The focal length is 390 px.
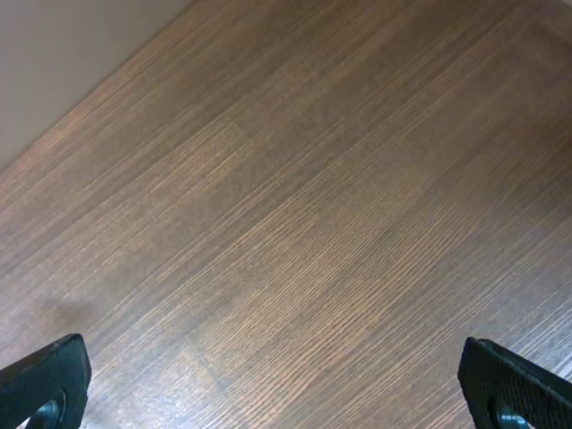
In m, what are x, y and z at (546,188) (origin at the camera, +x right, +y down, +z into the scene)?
(0.231, -0.023, 0.341)

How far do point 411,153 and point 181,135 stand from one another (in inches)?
9.24

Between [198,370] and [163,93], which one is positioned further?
[163,93]

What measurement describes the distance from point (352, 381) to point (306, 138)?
0.747ft

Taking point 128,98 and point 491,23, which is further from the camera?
point 128,98

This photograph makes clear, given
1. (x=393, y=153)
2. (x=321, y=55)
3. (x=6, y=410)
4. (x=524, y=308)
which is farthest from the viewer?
(x=321, y=55)

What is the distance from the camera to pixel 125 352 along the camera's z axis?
0.36 metres

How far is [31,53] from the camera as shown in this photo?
358 millimetres

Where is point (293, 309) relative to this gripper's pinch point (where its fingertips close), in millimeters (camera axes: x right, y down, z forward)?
(8, 51, 253)

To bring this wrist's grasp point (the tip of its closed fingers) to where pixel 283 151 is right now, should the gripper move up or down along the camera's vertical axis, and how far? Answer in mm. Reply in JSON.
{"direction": "up", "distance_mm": 97}

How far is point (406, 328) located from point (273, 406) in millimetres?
133

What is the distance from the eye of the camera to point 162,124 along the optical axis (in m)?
0.41

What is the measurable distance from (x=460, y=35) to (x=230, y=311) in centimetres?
35.6

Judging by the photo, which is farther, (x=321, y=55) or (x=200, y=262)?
(x=321, y=55)

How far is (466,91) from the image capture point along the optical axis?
0.38 m

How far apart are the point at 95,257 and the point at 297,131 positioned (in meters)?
0.24

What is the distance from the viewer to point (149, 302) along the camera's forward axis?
36.9 centimetres

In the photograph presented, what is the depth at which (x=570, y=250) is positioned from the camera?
0.33m

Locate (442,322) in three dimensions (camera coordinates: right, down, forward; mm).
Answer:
(133, 91, 327)

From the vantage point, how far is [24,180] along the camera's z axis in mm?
423

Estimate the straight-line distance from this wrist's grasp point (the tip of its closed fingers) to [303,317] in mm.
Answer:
257

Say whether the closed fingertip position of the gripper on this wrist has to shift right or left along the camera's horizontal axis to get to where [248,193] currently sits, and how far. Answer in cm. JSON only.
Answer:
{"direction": "left", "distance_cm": 3.6}

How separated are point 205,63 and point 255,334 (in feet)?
0.96

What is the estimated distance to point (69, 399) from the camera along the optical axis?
85mm

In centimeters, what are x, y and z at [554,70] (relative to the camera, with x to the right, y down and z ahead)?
(25.7, -13.7, 36.7)

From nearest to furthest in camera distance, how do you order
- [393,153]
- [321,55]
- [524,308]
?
1. [524,308]
2. [393,153]
3. [321,55]

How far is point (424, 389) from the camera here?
0.32 m
